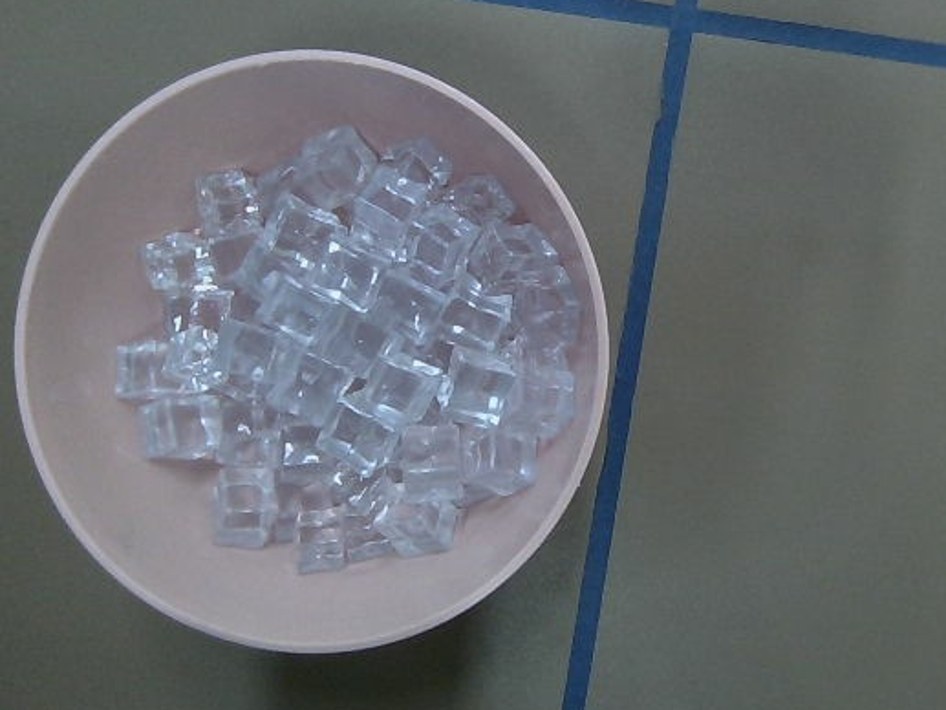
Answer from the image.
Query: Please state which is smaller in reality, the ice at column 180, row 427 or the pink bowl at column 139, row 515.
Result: The ice
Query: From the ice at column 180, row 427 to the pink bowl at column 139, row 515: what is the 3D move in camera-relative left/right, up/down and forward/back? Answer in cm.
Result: Left: 0.7 cm / down: 3.1 cm / back: 1.7 cm
